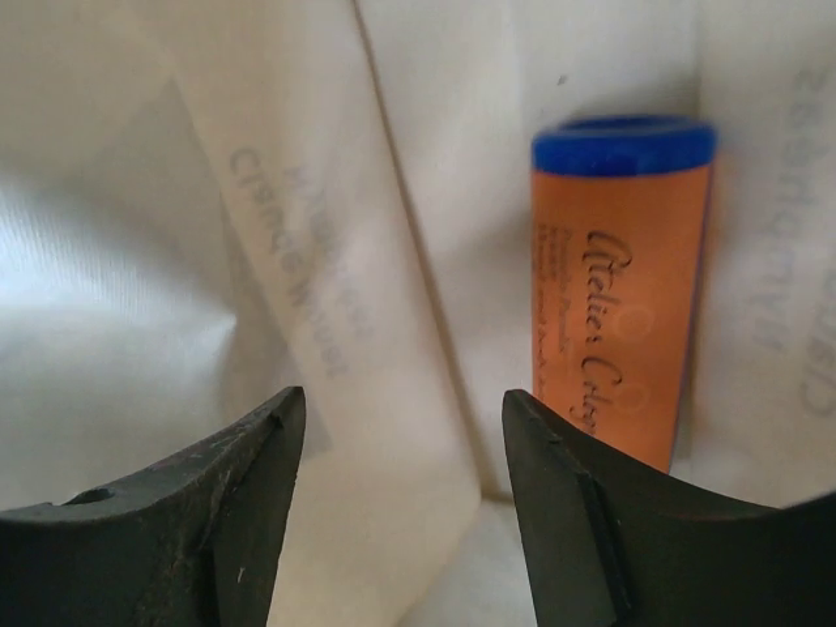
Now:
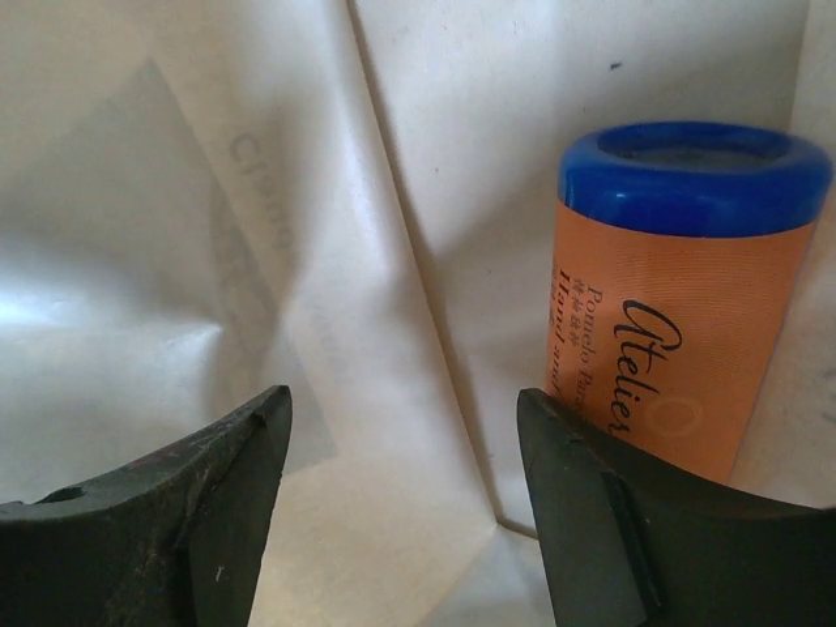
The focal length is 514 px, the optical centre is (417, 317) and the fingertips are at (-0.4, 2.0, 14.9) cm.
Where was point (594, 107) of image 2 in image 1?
[550, 110]
